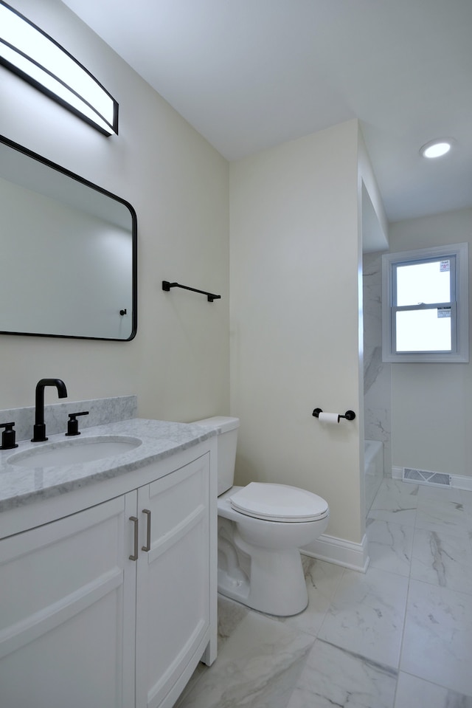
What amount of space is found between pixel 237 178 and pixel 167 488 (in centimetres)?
210

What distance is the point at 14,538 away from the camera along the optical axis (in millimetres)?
611

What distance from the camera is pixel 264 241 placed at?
221 centimetres

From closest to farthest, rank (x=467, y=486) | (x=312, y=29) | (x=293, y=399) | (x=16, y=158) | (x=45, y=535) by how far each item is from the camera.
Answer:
(x=45, y=535), (x=16, y=158), (x=312, y=29), (x=293, y=399), (x=467, y=486)

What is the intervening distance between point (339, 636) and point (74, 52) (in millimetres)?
2539

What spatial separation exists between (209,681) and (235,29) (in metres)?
2.49

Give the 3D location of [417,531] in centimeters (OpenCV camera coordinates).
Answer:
(120, 117, 225)

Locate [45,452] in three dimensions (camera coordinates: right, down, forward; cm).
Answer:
(-59, 31, 105)

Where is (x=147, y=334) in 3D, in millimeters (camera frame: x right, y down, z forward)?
(-427, -92, 1634)

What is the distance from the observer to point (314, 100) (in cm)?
179

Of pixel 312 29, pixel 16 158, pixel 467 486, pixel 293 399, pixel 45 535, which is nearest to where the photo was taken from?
pixel 45 535

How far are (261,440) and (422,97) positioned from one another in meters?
2.09

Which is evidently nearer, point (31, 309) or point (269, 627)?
point (31, 309)

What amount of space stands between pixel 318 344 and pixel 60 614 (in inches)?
66.2

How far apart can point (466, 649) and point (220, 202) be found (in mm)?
2538

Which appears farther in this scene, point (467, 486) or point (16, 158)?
point (467, 486)

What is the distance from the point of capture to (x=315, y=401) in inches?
79.4

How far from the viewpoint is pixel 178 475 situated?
3.36ft

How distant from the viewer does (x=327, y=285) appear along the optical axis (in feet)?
6.53

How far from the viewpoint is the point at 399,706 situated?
1.10 m

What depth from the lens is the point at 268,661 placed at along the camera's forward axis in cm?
127

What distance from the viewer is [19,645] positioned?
2.03 feet

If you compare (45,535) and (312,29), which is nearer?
(45,535)
